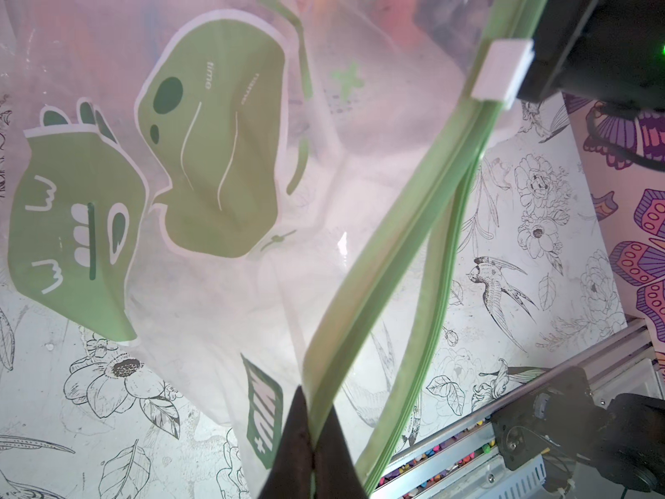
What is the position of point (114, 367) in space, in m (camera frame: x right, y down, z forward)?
(-0.208, 0.105, 0.254)

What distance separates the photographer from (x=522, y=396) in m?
0.438

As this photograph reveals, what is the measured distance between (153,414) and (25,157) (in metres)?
0.260

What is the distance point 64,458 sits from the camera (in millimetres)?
234

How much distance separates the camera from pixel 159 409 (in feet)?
0.869

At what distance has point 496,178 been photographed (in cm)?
47.9

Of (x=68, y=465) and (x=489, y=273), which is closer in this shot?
(x=68, y=465)

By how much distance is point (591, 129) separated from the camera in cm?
55.4

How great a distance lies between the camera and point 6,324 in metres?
0.227

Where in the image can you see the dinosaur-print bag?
(205, 173)

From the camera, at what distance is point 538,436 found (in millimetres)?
433

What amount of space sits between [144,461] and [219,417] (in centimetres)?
7.2

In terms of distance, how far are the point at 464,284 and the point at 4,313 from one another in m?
0.520

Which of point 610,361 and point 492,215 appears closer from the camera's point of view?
point 492,215

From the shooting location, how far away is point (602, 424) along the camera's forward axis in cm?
36.2

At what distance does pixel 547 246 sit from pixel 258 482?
0.543m

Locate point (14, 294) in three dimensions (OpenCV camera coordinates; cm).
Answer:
(-28.4, 3.8, 23.1)

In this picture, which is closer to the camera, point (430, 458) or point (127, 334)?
point (127, 334)
